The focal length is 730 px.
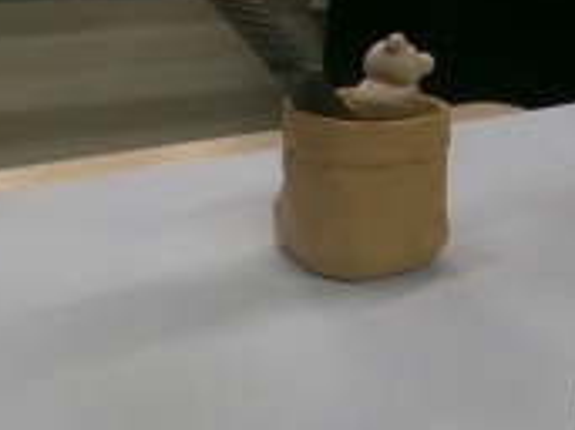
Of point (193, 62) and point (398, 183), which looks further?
point (193, 62)

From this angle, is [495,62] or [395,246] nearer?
[395,246]

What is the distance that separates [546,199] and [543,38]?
0.879 m

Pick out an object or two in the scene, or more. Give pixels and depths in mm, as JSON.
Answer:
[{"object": "pot", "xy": [361, 179], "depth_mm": 338}]

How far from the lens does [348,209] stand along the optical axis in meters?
0.342

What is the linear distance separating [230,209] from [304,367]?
0.160 metres

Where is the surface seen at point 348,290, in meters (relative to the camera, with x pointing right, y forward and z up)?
(0.027, 0.348, -0.036)

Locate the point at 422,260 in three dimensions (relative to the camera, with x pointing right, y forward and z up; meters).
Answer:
(0.064, 0.369, -0.023)

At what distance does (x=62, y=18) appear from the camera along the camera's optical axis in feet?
4.787

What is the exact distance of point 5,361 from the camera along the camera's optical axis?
26.8 cm

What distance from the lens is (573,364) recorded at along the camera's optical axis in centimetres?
30.5

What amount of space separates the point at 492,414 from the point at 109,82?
4.658ft

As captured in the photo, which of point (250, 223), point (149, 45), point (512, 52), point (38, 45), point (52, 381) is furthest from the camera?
point (149, 45)

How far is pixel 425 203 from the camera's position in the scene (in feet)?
1.162

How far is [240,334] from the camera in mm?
304

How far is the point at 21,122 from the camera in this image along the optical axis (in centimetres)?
148.5

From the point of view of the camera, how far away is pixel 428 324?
325 mm

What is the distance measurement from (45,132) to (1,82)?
0.143m
